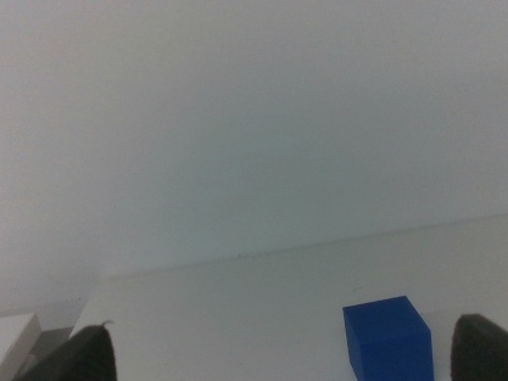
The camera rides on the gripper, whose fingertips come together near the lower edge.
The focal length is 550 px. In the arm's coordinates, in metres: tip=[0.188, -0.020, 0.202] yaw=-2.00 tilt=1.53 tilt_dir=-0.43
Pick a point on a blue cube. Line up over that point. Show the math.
Blue cube: pixel (389, 332)
Spot straight below the gripper: below the picture
Gap right in the picture ≈ 0.063 m
Gap up in the picture ≈ 0.220 m
Picture right, in the arm's axes = (cos(yaw), sin(yaw)) = (cos(-2.00), sin(-2.00)) = (-0.416, -0.909)
Picture up, in the arm's axes = (-sin(yaw), cos(yaw)) = (0.909, -0.416)
Move = gap right * picture right + gap up * picture up = 0.063 * (-0.416, -0.909) + 0.220 * (0.909, -0.416) = (0.174, -0.149) m
Goal = tip + move = (0.188, -0.020) + (0.174, -0.149) = (0.362, -0.169) m
Distance to move = sqrt(0.174^2 + (-0.149)^2) = 0.229 m
Lined up to begin with (within 0.02 m)? 0.229 >= 0.02, so no
